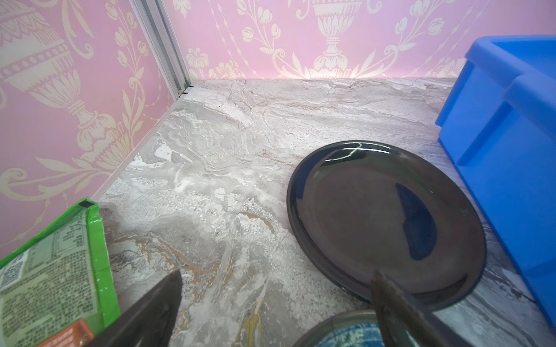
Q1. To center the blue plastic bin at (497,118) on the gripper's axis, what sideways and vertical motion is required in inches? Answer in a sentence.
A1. The offset is 6.8 in to the right and 2.1 in up.

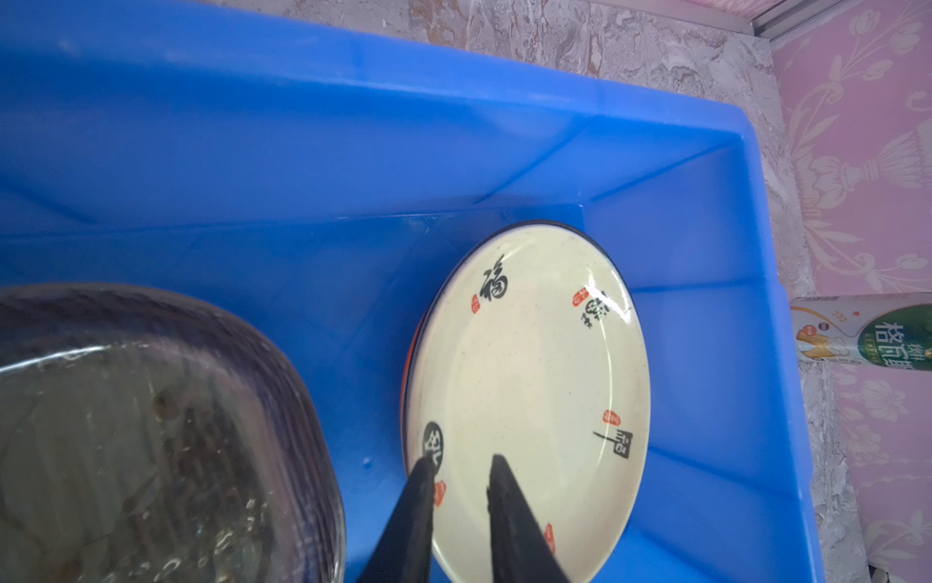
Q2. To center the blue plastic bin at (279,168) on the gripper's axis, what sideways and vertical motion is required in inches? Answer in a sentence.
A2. The offset is 2.1 in to the left and 2.9 in up.

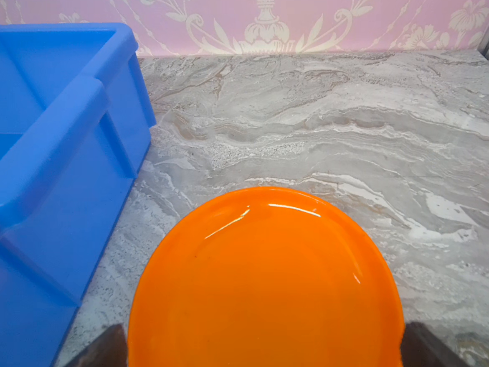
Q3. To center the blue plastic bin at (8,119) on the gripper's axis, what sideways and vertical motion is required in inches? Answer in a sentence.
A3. The offset is 9.6 in to the left and 0.5 in up.

